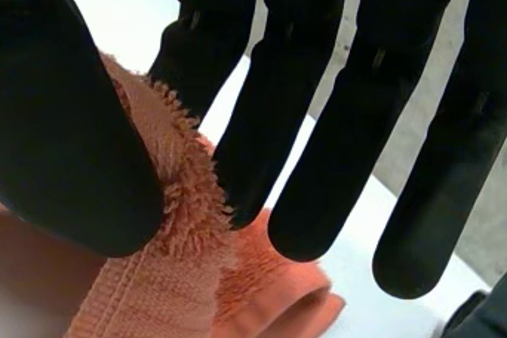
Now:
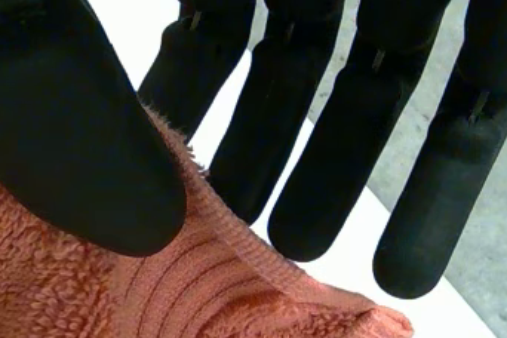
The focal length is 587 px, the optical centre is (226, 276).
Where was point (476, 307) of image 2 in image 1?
[474, 265]
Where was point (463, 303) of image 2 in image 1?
[460, 261]
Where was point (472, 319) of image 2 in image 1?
[469, 275]
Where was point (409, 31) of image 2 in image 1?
on the gripper
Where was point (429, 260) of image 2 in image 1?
on the gripper
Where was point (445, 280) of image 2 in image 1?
hidden
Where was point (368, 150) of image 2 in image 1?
on the gripper
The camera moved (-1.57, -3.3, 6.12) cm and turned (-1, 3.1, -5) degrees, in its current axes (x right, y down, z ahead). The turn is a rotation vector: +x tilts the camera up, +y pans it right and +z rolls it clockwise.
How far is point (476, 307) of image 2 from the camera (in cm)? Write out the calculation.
In image 1: (474, 265)
Lens distortion: small
With the camera's turn undone = (474, 265) rotated by (1, -3.1, 5) degrees = (438, 275)
Shift in x = 438 - 476 = -38 px
Pixels from centre = 438 - 226 = 212 px
Depth = (focal length * move right - pixels from centre * move ahead) / shift = (587 * (-1.57) - 212 * 6.12) / (-38) = (-921.59 - 1297.44) / (-38) = -2219.03 / (-38) = 58.4 cm
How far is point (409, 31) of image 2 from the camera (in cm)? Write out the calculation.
In image 1: it moves with the camera, so can't triangulate
Depth by eye ≈ 11.8 cm
